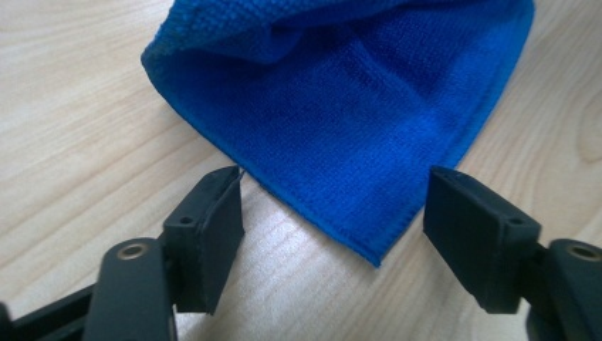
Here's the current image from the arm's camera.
The z-distance from the camera to the surface at (x=435, y=239) is 9.4 centimeters.
From the look of it, the surface at (x=440, y=85) is 13.1 centimeters from the camera.
As the crow flies, the surface at (x=435, y=239) to the surface at (x=286, y=199) is 4.9 centimeters.
Seen from the camera, the surface at (x=267, y=250) lies at a depth of 10.4 centimeters.
